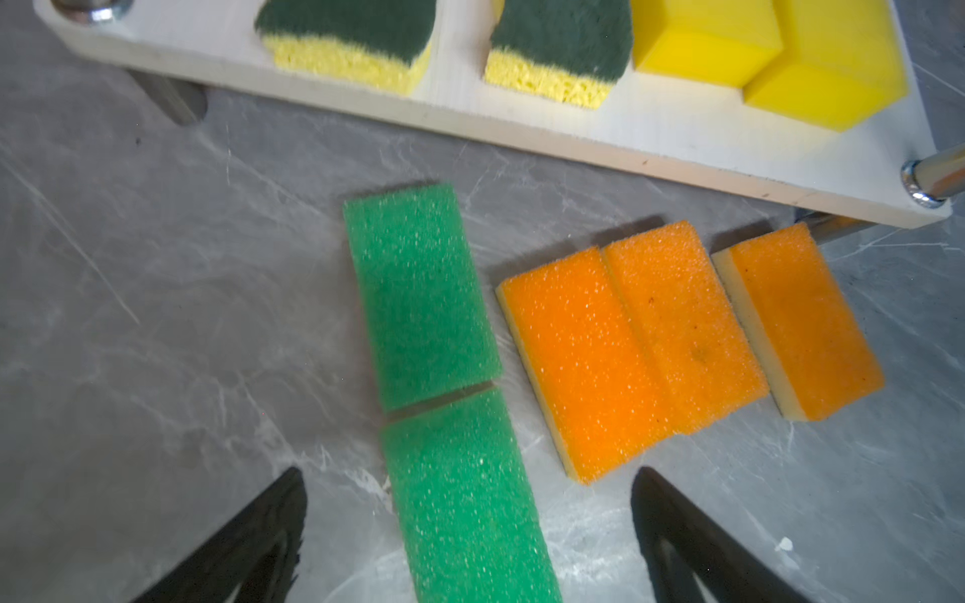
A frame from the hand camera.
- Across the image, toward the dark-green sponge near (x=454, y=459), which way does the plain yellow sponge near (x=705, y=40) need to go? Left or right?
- left
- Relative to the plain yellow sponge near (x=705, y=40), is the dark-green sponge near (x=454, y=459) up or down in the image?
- down
